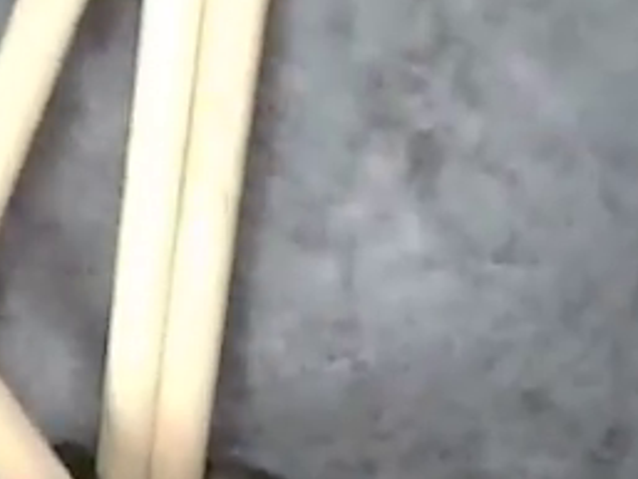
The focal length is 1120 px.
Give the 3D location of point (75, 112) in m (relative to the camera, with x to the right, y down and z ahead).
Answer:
(-0.027, -0.014, 0.124)

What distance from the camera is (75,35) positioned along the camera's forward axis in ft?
0.400

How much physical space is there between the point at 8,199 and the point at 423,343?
0.050m

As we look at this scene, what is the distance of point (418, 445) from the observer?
13.0cm

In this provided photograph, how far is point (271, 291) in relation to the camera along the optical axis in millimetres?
125

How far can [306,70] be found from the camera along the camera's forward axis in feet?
0.394

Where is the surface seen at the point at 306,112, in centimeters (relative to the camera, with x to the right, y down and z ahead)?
(-0.1, -1.4, 12.1)

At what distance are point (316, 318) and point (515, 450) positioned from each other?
0.028 m

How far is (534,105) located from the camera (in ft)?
0.401

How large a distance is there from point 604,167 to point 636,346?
0.069 feet

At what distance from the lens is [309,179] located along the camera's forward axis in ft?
0.403

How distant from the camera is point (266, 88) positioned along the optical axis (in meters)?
0.120

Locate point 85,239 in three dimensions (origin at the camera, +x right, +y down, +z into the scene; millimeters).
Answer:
(-27, 0, 127)

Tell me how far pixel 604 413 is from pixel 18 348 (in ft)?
0.225

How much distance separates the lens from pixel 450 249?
0.410 feet

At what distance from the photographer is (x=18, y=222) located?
0.126 metres
